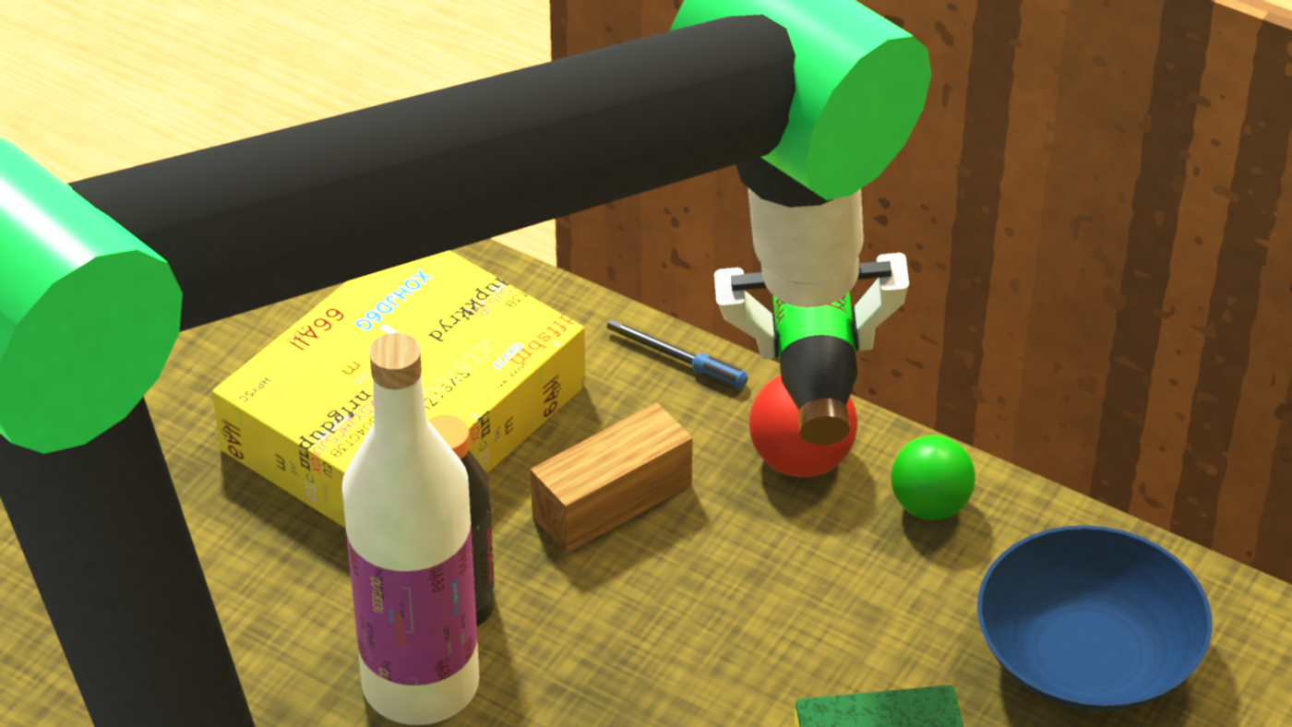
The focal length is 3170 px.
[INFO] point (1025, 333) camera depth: 2.61 m
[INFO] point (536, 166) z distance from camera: 1.54 m
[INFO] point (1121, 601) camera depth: 2.08 m
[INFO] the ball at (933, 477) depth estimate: 2.10 m
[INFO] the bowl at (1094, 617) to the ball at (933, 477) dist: 0.14 m
